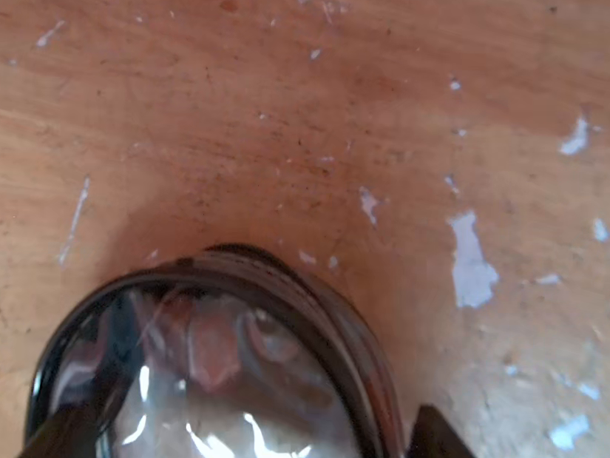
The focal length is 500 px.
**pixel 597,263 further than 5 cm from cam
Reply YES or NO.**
YES

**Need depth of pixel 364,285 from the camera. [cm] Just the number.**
11.4

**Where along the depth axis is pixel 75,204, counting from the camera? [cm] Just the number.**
11.4

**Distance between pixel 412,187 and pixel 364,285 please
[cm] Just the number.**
2.3

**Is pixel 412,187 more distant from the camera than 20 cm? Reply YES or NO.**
NO

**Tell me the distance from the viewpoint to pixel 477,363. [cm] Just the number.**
11.6

